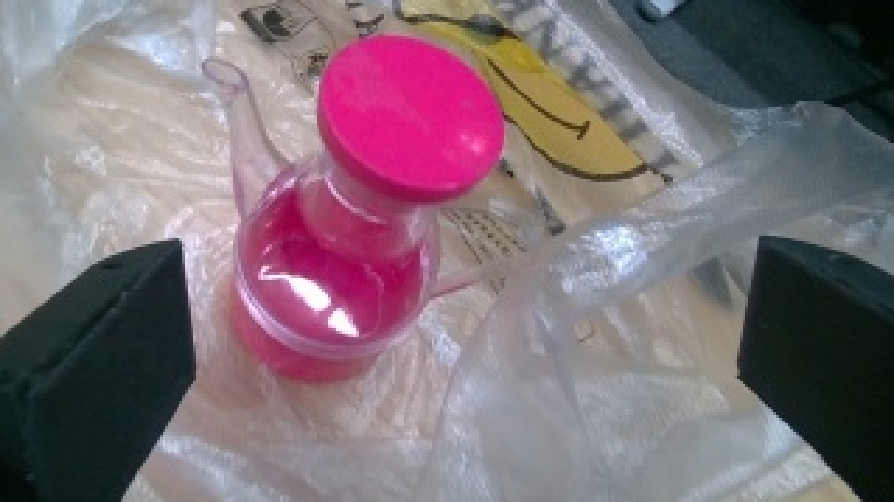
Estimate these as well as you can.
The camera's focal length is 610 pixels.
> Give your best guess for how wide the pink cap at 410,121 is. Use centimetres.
around 4.1cm
